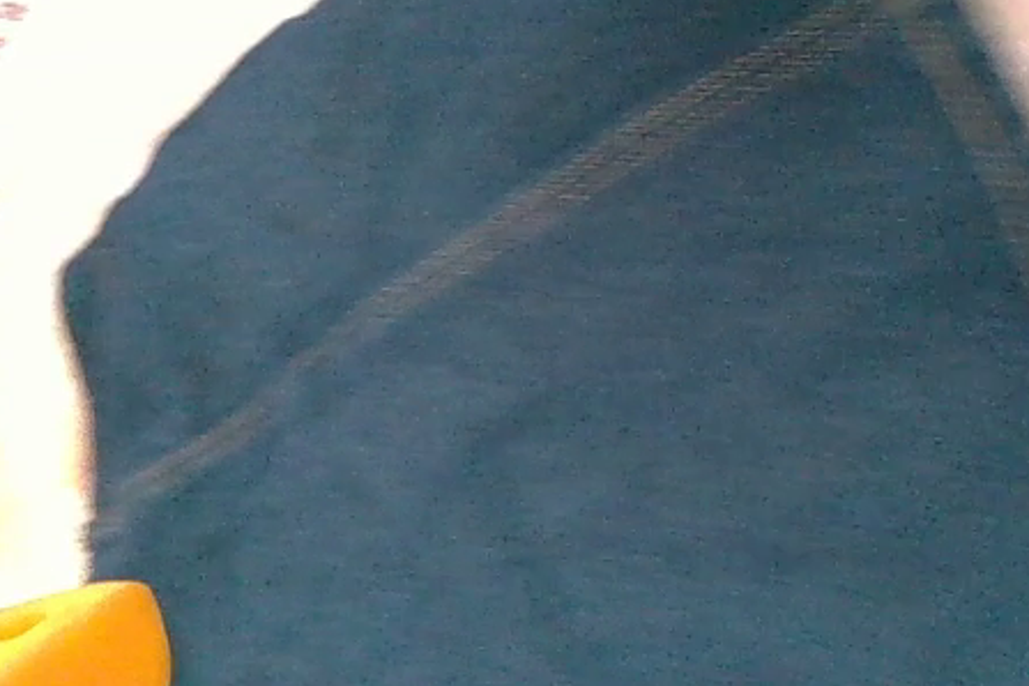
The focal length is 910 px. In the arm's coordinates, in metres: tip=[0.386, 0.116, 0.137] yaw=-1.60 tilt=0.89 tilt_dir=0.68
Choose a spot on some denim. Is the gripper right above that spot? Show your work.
Denim: at (620, 413)
Spot straight below the gripper: (972, 537)
Offset right in the image ~ -0.091 m
Offset up in the image ~ 0.027 m
Image right, in the arm's axes = (cos(yaw), sin(yaw)) = (cos(-1.60), sin(-1.60)) = (-0.029, -1.000)
Image up, in the arm's axes = (-sin(yaw), cos(yaw)) = (1.000, -0.029)
Move = offset right * image right + offset up * image up = -0.091 * (-0.029, -1.000) + 0.027 * (1.000, -0.029) = (0.030, 0.090) m
Goal = tip + move = (0.386, 0.116) + (0.030, 0.090) = (0.416, 0.206) m
Distance to move = sqrt(0.030**2 + 0.090**2) = 0.095 m
Lined up (within 0.02 m)? 0.095 >= 0.02, so no
